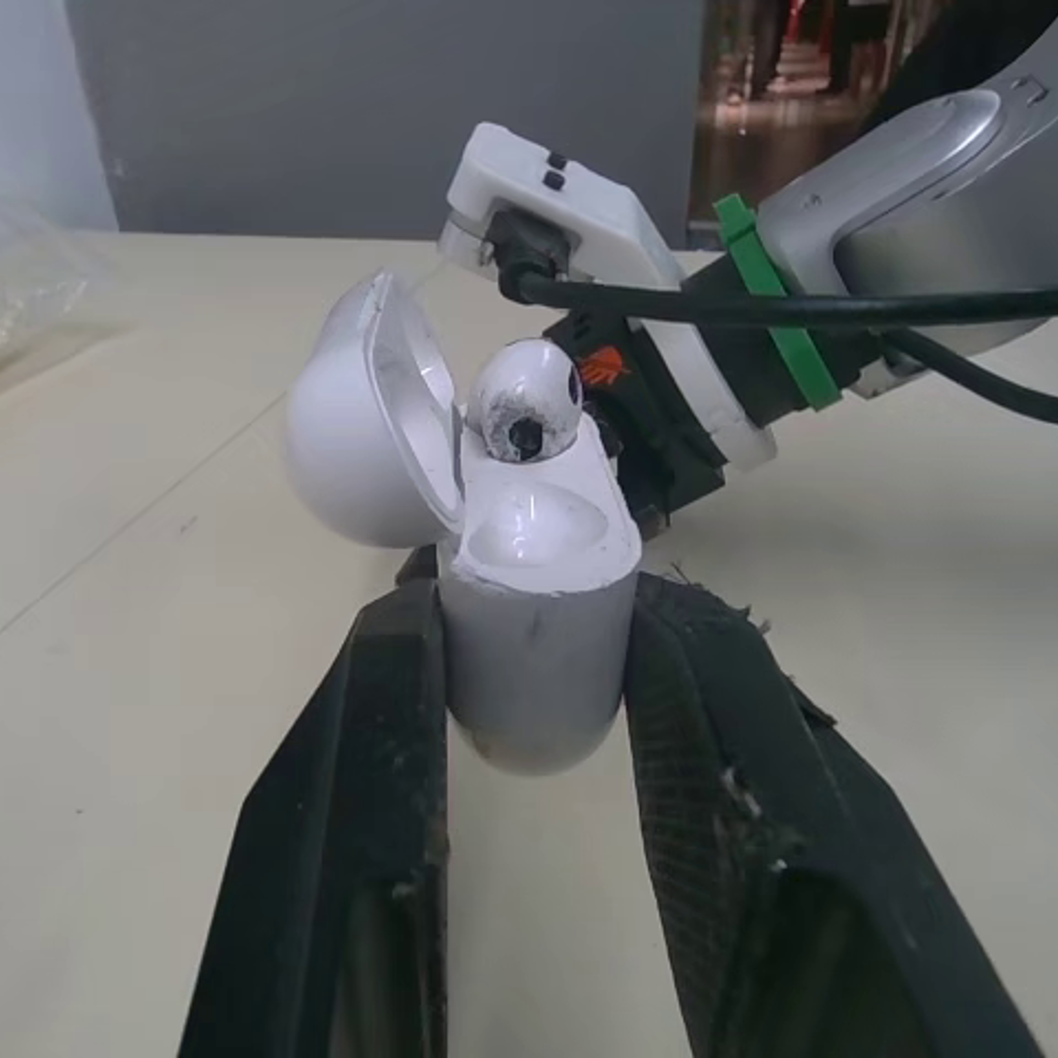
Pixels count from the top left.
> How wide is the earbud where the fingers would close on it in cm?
1.3 cm
